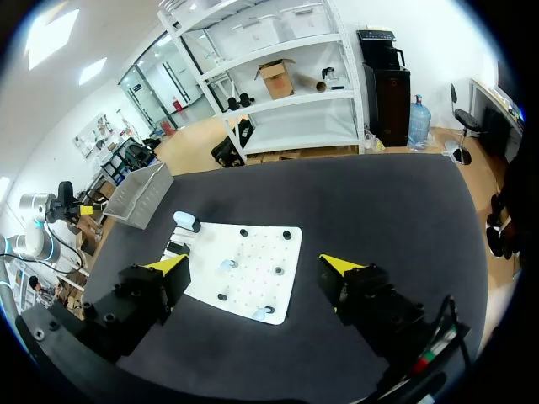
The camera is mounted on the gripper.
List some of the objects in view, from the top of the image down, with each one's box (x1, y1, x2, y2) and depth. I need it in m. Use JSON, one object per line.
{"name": "cardboard box", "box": [255, 59, 295, 99], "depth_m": 1.049}
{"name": "white metal shelf", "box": [222, 89, 354, 120], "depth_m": 1.094}
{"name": "black dumbbell", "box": [239, 93, 254, 108], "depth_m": 1.305}
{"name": "white metal shelf", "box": [243, 116, 359, 155], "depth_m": 1.464}
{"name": "black backpack", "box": [211, 120, 254, 167], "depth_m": 1.780}
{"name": "cardboard box", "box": [280, 150, 301, 160], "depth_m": 1.601}
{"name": "cardboard box", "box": [246, 154, 264, 166], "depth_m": 1.736}
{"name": "gray plastic basket", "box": [104, 162, 173, 230], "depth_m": 0.641}
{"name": "light blue plastic part", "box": [173, 211, 196, 231], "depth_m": 0.342}
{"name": "white pegboard", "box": [170, 223, 302, 325], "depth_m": 0.270}
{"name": "light blue plastic part", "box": [221, 260, 238, 272], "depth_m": 0.289}
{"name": "light blue plastic part", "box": [252, 307, 271, 322], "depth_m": 0.215}

